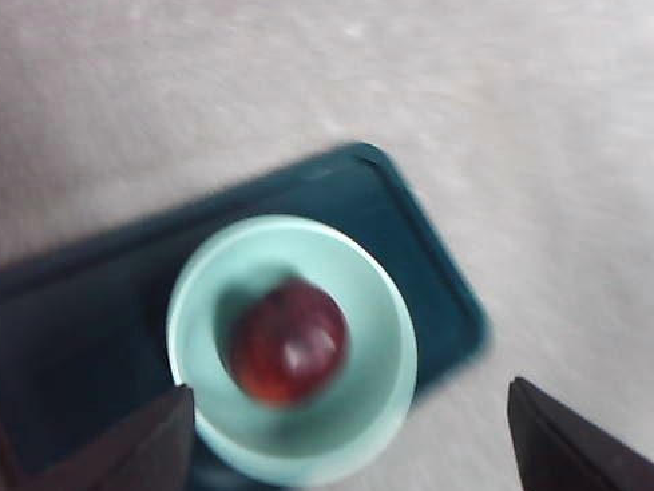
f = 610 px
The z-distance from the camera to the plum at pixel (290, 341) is 29.3 centimeters.
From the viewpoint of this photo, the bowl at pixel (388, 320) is 32.5 centimeters away.
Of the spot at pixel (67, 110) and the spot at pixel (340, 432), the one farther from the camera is the spot at pixel (67, 110).
